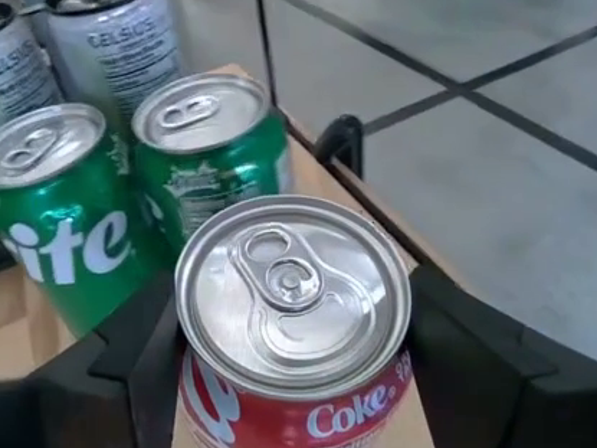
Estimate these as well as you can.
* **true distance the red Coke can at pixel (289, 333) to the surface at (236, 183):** 3.8 inches.
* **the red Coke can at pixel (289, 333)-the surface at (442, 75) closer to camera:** The red Coke can at pixel (289, 333).
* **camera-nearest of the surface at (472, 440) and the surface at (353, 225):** The surface at (472, 440).
